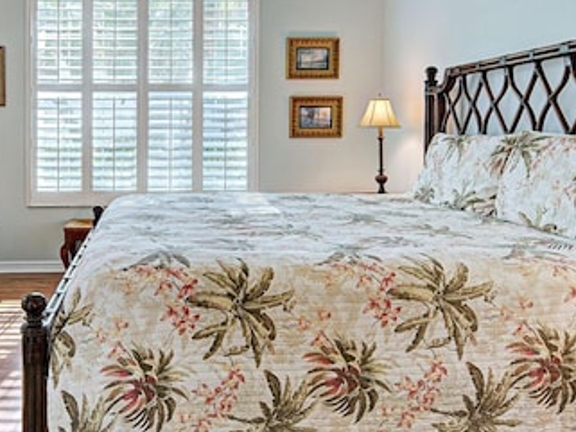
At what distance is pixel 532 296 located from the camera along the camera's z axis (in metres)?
2.03

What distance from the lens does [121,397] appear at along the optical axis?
1.90 meters

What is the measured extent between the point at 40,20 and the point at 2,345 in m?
2.79

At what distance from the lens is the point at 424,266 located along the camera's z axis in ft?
6.71

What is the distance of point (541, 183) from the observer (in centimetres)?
277

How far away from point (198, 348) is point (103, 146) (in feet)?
13.2

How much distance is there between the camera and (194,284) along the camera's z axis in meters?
1.94

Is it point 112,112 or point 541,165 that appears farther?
point 112,112

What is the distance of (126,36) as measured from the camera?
18.4 ft

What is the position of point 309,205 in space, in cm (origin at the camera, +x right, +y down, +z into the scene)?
(10, -5, 355)

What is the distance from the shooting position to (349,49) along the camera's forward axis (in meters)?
5.80

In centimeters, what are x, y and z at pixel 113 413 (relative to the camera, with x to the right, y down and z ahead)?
(-45, 50, 191)

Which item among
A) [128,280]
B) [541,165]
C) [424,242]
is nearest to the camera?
[128,280]

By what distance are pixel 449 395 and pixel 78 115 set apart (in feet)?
14.2

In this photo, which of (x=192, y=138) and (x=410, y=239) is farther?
(x=192, y=138)

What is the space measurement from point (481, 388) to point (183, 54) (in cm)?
422

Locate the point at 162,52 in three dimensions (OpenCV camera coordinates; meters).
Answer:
(-0.96, -1.24, 5.65)

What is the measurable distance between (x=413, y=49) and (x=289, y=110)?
1.11m

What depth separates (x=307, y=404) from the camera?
1990 mm

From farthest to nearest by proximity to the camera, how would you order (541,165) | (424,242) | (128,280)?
(541,165) > (424,242) > (128,280)

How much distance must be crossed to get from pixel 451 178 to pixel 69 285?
6.81ft

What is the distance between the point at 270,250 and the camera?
2.14 meters

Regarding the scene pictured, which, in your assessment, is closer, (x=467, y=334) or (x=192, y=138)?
(x=467, y=334)
